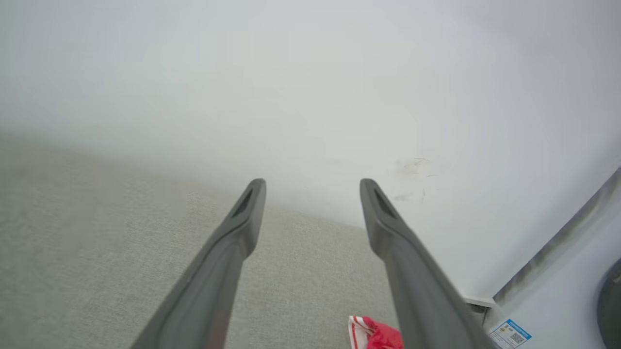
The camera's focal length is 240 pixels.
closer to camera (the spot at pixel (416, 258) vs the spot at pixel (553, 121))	spot at pixel (416, 258)
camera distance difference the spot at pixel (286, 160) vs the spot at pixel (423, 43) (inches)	4.5
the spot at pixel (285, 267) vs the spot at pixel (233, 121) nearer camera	spot at pixel (285, 267)
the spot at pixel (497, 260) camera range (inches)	29.1
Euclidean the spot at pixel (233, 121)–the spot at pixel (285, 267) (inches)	14.6
